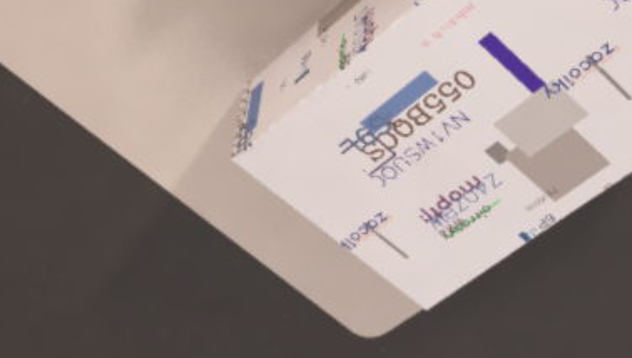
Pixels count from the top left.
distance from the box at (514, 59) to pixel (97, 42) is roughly 16.8cm
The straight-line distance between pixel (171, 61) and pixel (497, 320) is 19.9cm.
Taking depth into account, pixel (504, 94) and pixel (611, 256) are 14.4cm apart.
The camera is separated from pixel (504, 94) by 40.6cm.
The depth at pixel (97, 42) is 46.1cm.
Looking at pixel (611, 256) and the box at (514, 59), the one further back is pixel (611, 256).
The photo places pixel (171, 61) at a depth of 46.5cm.
